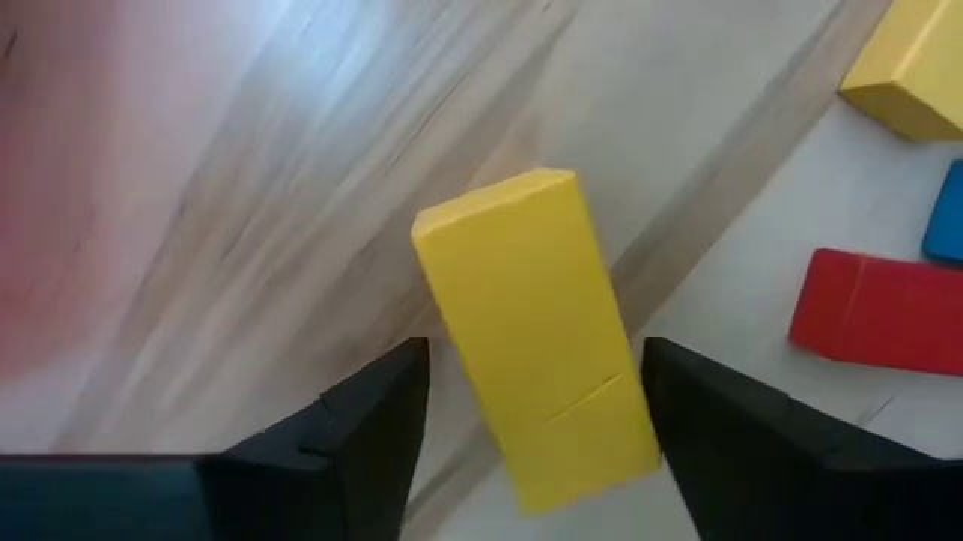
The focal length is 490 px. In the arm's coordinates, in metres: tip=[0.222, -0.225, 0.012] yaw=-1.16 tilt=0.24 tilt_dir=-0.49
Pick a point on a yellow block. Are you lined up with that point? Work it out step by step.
Yellow block: at (536, 334)
Spot straight below the gripper: (531, 359)
Error right in the image ≈ -0.006 m
Error up in the image ≈ 0.014 m
Image right, in the arm's axes = (cos(yaw), sin(yaw)) = (cos(-1.16), sin(-1.16)) = (0.399, -0.917)
Image up, in the arm's axes = (-sin(yaw), cos(yaw)) = (0.917, 0.399)
Move = error right × image right + error up × image up = -0.006 × (0.399, -0.917) + 0.014 × (0.917, 0.399) = (0.010, 0.011) m
Target = tip + move = (0.222, -0.225) + (0.010, 0.011) = (0.232, -0.214) m
Length of the move = √(0.010² + 0.011²) = 0.015 m
Lined up (within 0.02 m)? 0.015 < 0.02, so yes
